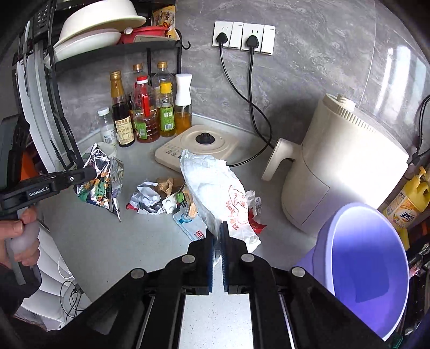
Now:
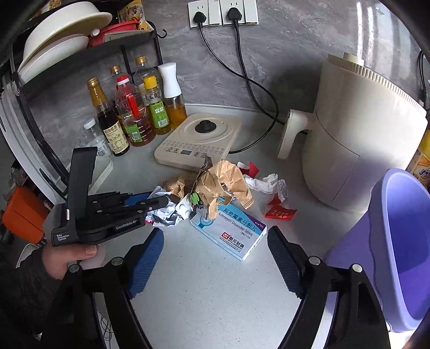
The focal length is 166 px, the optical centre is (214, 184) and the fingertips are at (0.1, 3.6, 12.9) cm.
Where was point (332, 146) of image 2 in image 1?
[307, 176]
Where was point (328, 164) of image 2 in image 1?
[301, 191]
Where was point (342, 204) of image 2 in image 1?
[311, 230]
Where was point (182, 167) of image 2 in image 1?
[177, 170]
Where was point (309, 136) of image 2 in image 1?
[293, 164]
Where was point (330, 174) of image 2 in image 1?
[303, 200]
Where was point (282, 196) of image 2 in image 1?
[255, 211]
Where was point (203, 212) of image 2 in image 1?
[185, 210]
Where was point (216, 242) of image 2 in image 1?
[190, 238]
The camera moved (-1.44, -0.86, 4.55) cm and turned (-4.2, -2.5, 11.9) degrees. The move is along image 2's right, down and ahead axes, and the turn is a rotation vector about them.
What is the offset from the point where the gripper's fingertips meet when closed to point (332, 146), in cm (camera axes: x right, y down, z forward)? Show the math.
Same point in image 1: (307, 176)
Lens distortion: too large to triangulate
Estimated depth ≈ 19.6 cm
Right of the camera ≈ 17.5 cm
Down from the camera ≈ -5.5 cm
From the fingertips = (right, down, depth) − fingertips = (17.5, -5.5, 19.6) − (0.1, 3.6, 12.9) = (17.4, -9.1, 6.7) cm
Would the fingertips close on that exact spot? no
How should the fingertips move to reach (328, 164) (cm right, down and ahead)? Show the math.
Same point in image 1: (301, 191)
Lens distortion: too large to triangulate
Estimated depth ≈ 21.9 cm
Right of the camera ≈ 18.2 cm
Down from the camera ≈ -3.1 cm
From the fingertips = (right, down, depth) − fingertips = (18.2, -3.1, 21.9) − (0.1, 3.6, 12.9) = (18.1, -6.7, 9.0) cm
Would the fingertips close on that exact spot? no
